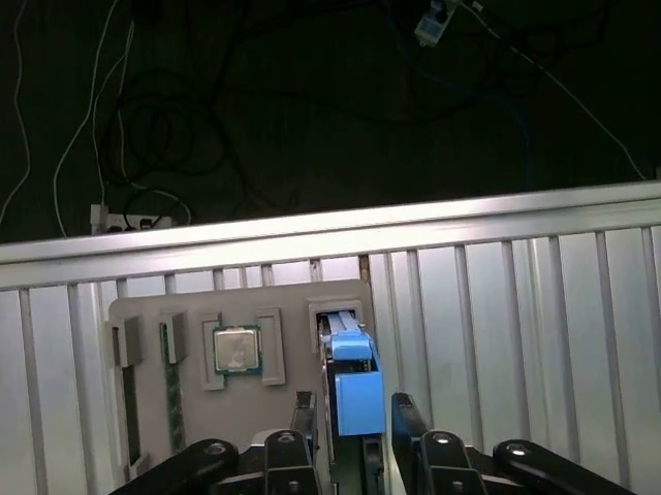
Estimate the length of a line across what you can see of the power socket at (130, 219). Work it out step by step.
Actual size ≈ 21.8 cm
Edges: (90, 219), (171, 219)
Size in the image = 171 − 90 = 81 px
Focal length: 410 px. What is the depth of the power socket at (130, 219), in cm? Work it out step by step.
Distance = focal length × actual size ÷ size in the image = 410 × 21.8 ÷ 81 = 110.3 cm
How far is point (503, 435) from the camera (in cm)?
33.4
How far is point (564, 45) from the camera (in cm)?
115.9
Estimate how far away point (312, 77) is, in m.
1.153
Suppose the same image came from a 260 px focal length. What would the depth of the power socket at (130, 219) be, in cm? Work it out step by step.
Distance = focal length × actual size ÷ size in the image = 260 × 21.8 ÷ 81 = 70.0 cm
